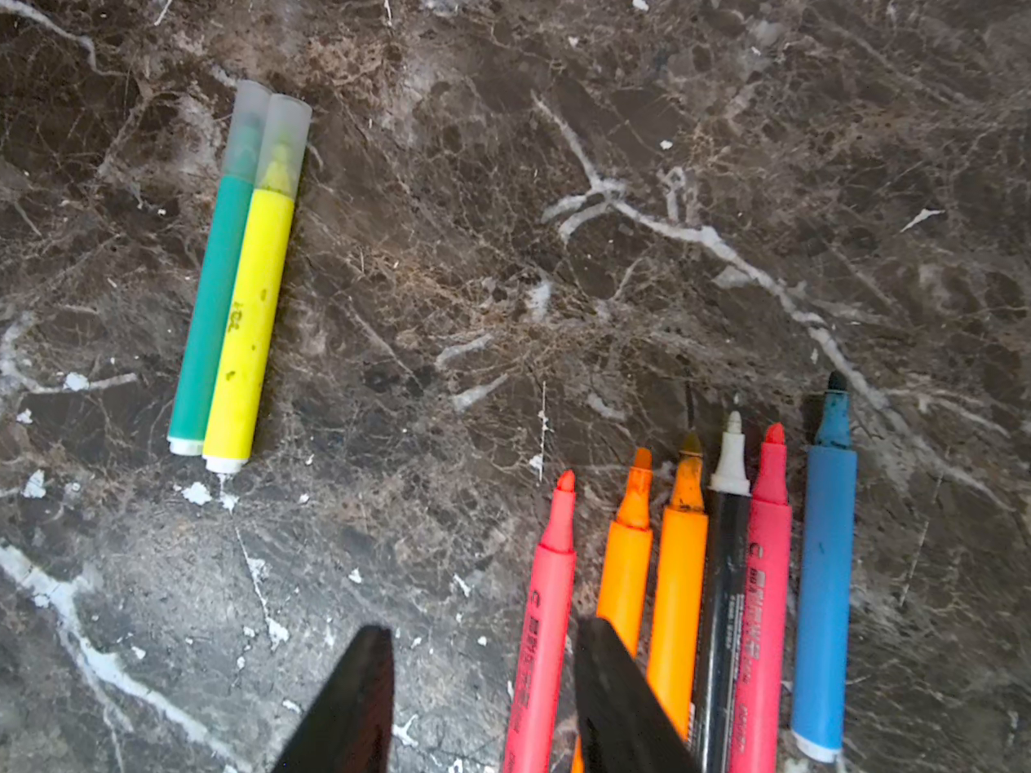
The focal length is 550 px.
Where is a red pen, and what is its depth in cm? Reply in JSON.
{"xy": [537, 685], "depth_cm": 18.9}
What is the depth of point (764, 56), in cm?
22.2
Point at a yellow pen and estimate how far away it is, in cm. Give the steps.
Location: (249, 332)
Opposite edges: (222, 473), (293, 98)
Span in the image = sqrt((293 - 222)^2 + (473 - 98)^2) = 382 px
Actual span ≈ 13.3 cm
Depth = focal length * actual span / span in the image = 550 * 13.3 / 382 = 19.1 cm
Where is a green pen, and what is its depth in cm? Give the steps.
Location: (221, 257)
Opposite edges: (182, 455), (256, 82)
Span in the image = sqrt((256 - 182)^2 + (455 - 82)^2) = 380 px
Actual span ≈ 13.4 cm
Depth = focal length * actual span / span in the image = 550 * 13.4 / 380 = 19.4 cm
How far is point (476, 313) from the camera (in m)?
0.21
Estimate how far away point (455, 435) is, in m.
0.21
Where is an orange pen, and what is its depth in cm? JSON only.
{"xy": [629, 545], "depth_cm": 19.2}
